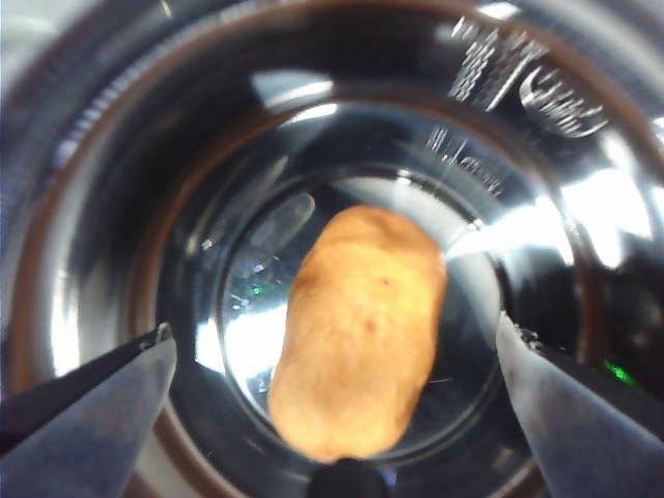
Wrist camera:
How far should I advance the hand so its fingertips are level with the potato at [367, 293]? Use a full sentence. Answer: In the gripper's forward direction, the gap from the tips to the potato at [367, 293] measures 0.02 metres.
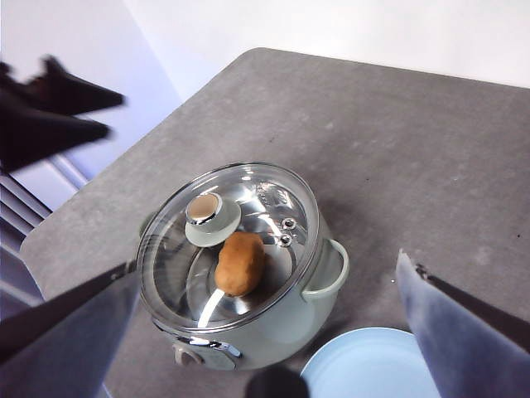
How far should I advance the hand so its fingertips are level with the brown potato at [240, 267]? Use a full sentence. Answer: In the gripper's forward direction, the gap from the tips to the brown potato at [240, 267] measures 0.29 metres.
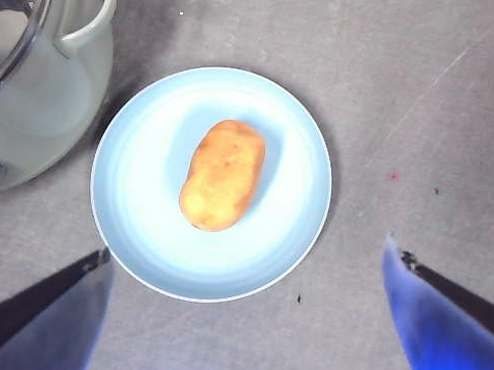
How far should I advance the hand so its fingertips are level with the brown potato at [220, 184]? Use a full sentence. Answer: In the gripper's forward direction, the gap from the tips to the brown potato at [220, 184] measures 0.21 metres.
